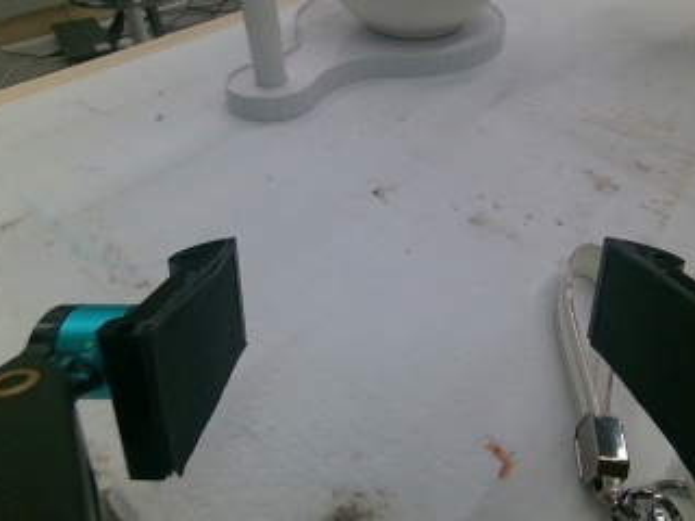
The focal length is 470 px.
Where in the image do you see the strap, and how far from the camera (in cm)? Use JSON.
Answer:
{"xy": [572, 335], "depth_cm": 16.9}

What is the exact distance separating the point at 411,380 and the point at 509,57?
0.977ft

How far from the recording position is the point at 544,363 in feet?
0.539

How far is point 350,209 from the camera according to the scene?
0.228m

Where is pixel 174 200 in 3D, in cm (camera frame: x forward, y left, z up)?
(23.8, 8.5, 3.0)

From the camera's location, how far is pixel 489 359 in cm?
16.6

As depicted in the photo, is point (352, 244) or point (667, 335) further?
point (352, 244)

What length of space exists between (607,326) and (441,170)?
16.5 cm

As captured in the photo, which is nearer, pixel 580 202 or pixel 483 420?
pixel 483 420

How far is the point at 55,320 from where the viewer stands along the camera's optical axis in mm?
82

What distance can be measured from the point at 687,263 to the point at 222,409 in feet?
0.652

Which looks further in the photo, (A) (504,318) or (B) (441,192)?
(B) (441,192)

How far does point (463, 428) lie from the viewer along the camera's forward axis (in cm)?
14.9

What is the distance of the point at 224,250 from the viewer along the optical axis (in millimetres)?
97

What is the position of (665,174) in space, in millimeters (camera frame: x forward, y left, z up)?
(241, -170, 46)

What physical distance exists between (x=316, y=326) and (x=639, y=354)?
115 mm

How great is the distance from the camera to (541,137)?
27.0 centimetres

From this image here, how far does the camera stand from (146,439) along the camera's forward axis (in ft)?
0.239
